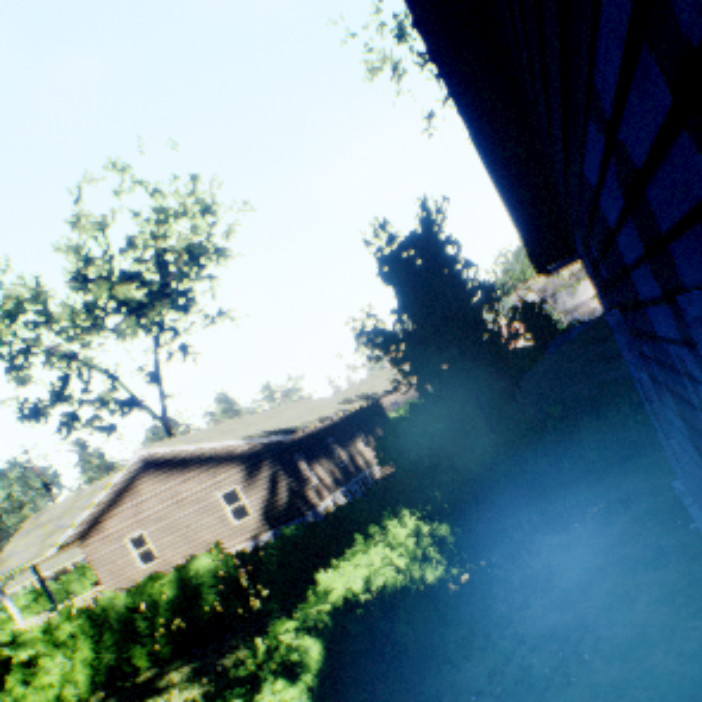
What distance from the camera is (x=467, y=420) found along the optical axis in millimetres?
24192

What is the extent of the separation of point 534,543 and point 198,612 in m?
10.4

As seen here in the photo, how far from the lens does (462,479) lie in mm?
18111

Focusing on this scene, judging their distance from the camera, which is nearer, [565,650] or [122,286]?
[565,650]

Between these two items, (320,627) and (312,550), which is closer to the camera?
(320,627)

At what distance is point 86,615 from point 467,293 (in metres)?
13.6

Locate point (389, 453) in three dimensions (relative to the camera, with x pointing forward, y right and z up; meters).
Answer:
(20.64, 1.10, -2.83)

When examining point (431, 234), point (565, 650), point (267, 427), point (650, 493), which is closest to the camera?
point (565, 650)

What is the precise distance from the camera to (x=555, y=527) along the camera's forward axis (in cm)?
1467

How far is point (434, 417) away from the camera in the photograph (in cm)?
2049

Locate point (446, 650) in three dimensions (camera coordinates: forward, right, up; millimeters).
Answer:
(10844, 1420, -4510)

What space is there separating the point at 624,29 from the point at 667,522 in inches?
429

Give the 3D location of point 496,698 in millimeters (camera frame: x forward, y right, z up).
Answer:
(8343, 1696, -4103)

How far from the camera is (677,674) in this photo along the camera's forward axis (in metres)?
6.79

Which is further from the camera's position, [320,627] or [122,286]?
[122,286]

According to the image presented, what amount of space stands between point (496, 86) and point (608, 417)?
11894 mm

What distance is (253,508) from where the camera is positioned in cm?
3402

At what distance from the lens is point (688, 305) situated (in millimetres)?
2949

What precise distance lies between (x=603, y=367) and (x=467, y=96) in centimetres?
2398

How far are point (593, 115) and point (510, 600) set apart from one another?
950cm

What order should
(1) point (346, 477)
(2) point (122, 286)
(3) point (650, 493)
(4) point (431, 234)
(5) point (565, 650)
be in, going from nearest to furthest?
1. (5) point (565, 650)
2. (3) point (650, 493)
3. (4) point (431, 234)
4. (1) point (346, 477)
5. (2) point (122, 286)

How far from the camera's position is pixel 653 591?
909 cm

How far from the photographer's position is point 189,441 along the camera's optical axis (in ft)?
116
